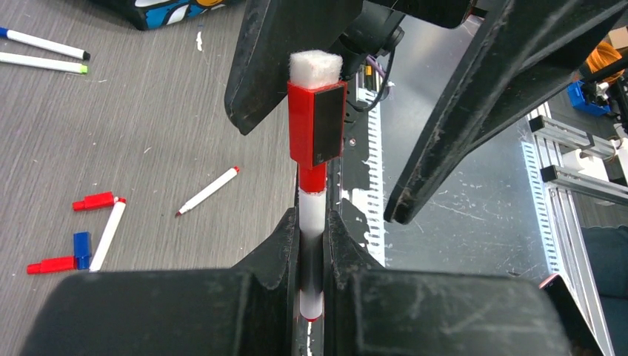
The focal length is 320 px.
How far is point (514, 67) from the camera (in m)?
0.061
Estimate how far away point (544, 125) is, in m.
0.649
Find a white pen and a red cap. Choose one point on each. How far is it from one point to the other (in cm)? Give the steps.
White pen: pixel (229, 174), depth ≈ 37.3 cm
Red cap: pixel (98, 200), depth ≈ 30.7 cm
Difference in the image plane ≈ 11.4 cm
Depth difference = 37.3 − 30.7 = 6.6 cm
Total distance = √(difference in the image plane² + depth difference²) = √(11.4² + 6.6²) = 13.2 cm
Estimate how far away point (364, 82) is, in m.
0.516
